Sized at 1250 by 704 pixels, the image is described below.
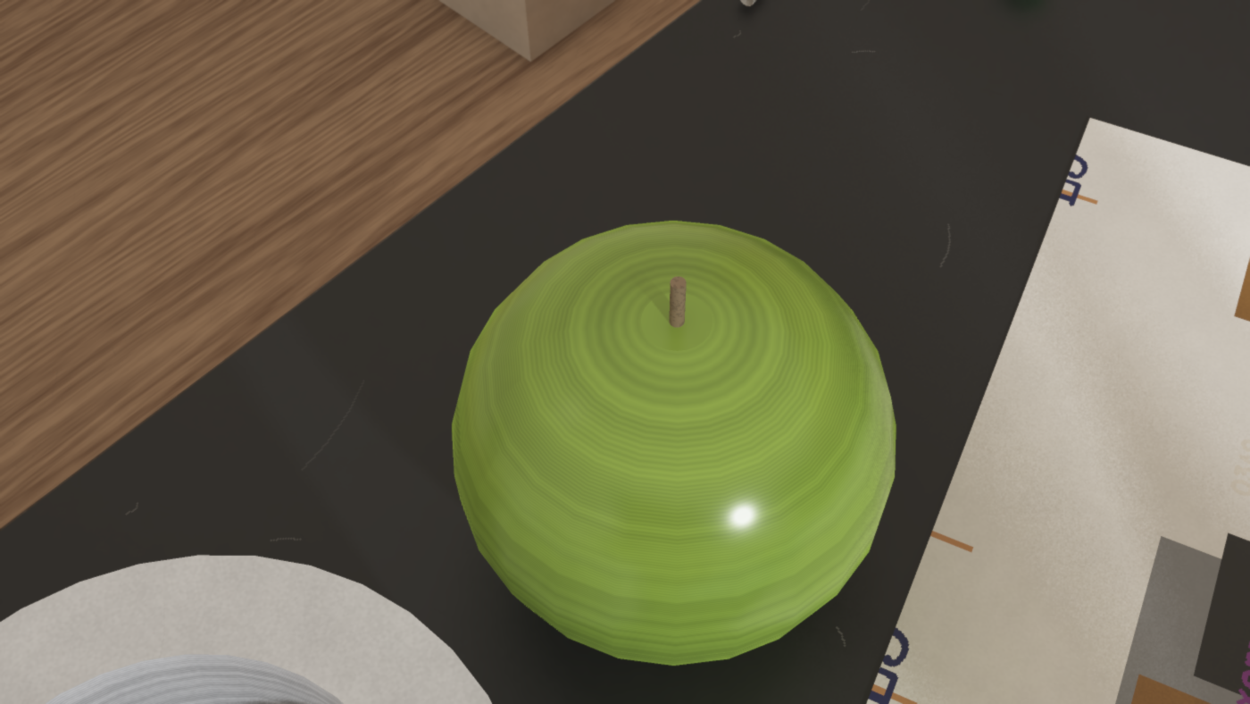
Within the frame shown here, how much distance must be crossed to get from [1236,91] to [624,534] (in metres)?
0.233

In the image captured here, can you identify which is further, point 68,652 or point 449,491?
point 449,491

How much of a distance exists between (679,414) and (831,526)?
0.106 feet

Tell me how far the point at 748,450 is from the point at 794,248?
0.393 feet

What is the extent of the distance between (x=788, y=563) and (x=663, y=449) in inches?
1.12

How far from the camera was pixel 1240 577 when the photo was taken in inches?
10.41

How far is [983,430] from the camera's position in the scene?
0.934 feet

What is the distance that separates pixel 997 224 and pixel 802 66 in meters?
0.070

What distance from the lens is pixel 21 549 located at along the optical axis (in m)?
0.272

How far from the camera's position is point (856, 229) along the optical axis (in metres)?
0.318

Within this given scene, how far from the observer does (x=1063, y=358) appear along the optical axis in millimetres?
295

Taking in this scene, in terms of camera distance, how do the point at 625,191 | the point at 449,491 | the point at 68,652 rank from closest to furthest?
the point at 68,652
the point at 449,491
the point at 625,191

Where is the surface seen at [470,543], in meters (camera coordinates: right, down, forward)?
(-0.032, 0.040, 0.272)

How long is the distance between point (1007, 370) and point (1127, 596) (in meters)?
0.057

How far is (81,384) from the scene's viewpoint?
139.2 cm

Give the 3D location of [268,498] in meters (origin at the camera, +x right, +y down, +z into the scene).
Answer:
(-0.076, 0.031, 0.278)

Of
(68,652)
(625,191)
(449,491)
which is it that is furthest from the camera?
(625,191)

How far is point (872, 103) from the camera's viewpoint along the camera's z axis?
0.342m

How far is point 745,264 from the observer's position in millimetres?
222

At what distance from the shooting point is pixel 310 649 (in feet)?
0.683

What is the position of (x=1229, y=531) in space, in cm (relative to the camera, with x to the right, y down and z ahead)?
(12.5, 3.7, 27.0)

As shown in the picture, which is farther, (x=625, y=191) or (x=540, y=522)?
(x=625, y=191)
